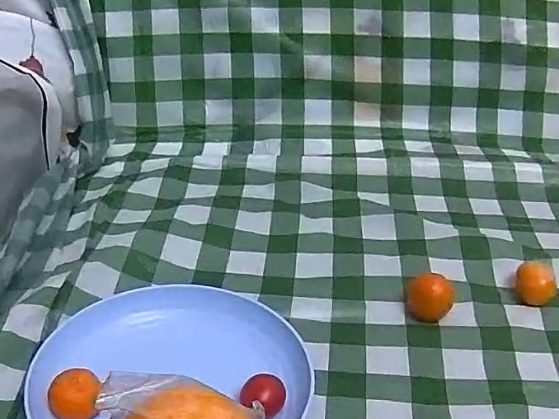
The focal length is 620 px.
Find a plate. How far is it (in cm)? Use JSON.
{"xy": [183, 327], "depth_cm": 47.3}
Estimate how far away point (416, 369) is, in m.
0.429
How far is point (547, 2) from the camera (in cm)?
58.0
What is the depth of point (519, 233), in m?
0.543
